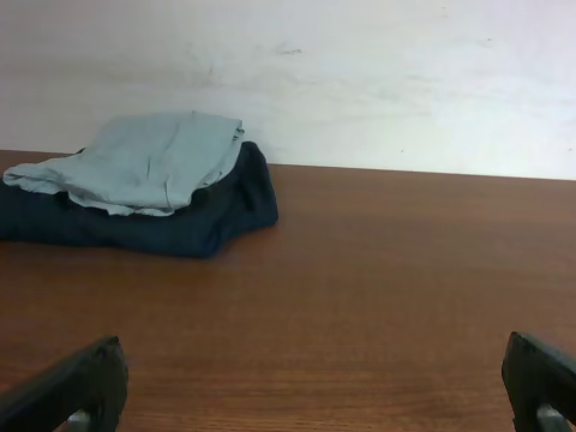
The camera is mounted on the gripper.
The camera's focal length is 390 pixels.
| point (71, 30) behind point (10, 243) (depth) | 130mm. |
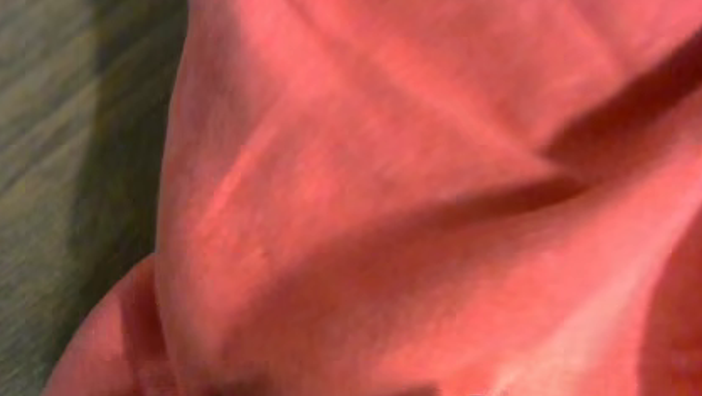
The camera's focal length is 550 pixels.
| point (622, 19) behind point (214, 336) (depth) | 24mm. |
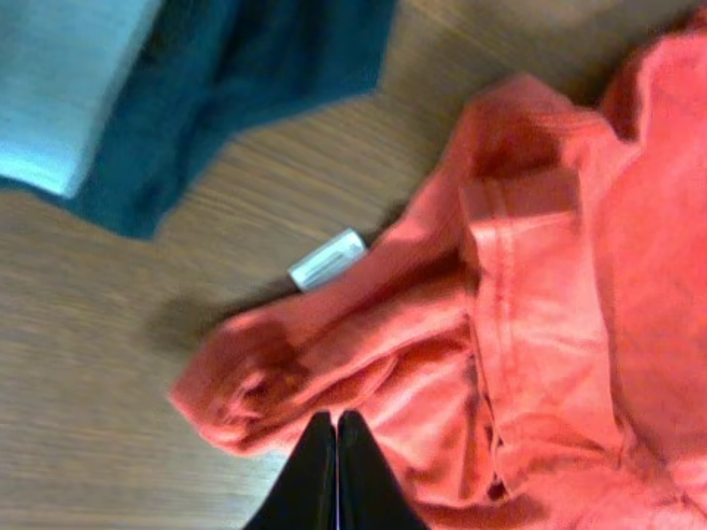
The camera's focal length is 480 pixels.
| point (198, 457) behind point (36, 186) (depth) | 99mm. |
